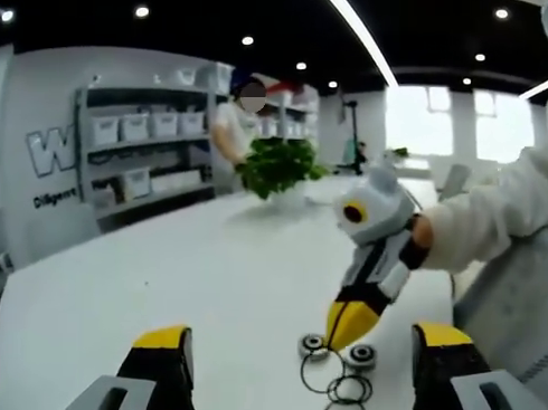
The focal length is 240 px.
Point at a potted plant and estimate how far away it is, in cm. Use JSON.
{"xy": [277, 164], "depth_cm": 87.7}
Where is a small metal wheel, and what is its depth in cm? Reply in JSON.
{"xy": [362, 354], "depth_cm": 25.6}
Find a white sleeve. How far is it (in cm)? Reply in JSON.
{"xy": [474, 223], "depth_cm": 24.4}
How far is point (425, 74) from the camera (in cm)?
399.2
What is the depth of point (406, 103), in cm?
445.7
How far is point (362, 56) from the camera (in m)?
3.716
